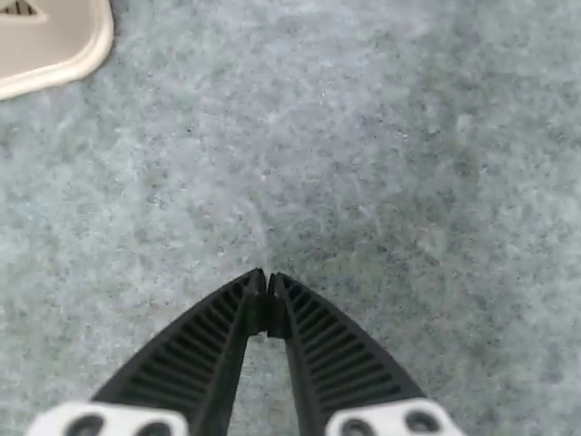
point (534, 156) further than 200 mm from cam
No.
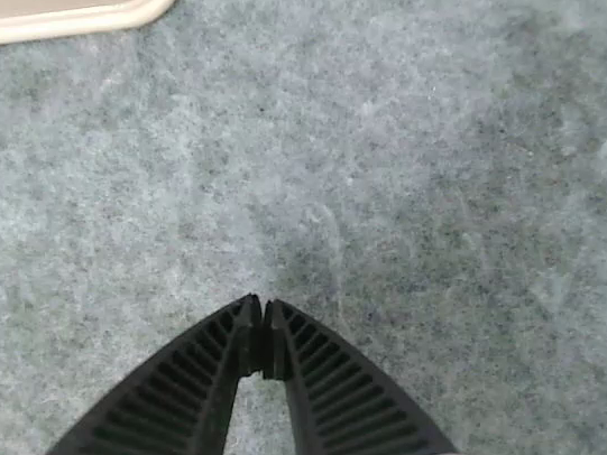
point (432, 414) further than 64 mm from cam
Yes.
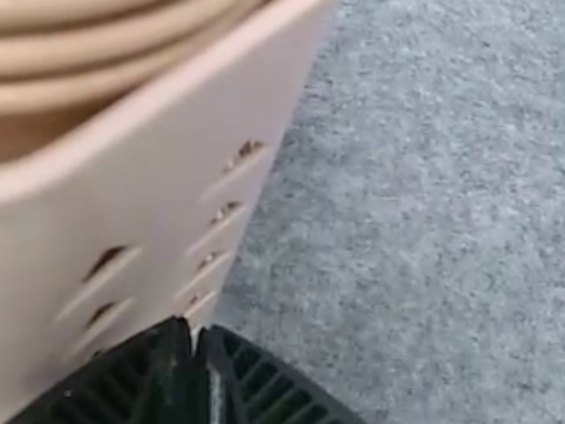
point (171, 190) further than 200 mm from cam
No.
